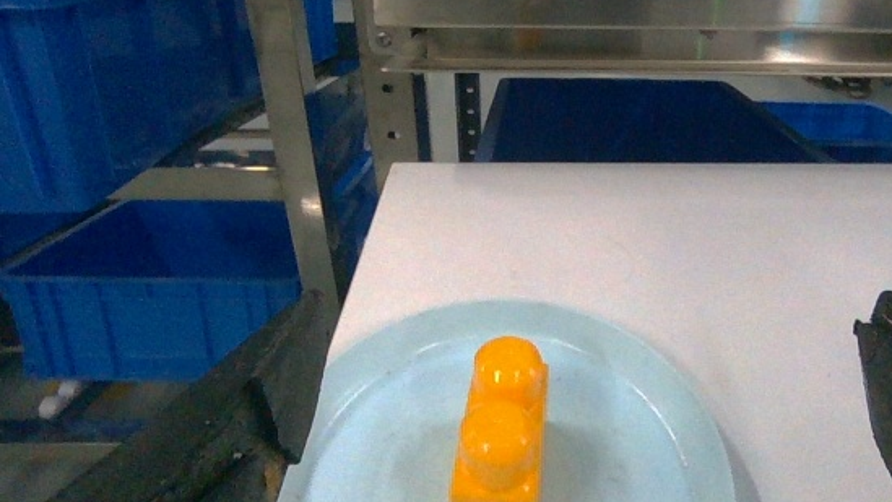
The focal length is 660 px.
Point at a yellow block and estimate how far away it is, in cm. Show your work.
Pixel: (501, 447)
Edge pixels: (458, 443), (542, 448)
Size in pixels = √((542 − 458)² + (448 − 443)²) = 84 px
True size ≈ 3.0 cm
Distance from the camera = focal length × true size / size in pixels = 660 × 3.0 / 84 = 23.6 cm
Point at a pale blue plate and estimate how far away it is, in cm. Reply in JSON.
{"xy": [650, 426], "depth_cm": 28.5}
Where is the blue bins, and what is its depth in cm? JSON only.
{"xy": [114, 67], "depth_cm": 52.1}
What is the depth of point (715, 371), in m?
0.315
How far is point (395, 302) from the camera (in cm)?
35.6
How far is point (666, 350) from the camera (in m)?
0.327
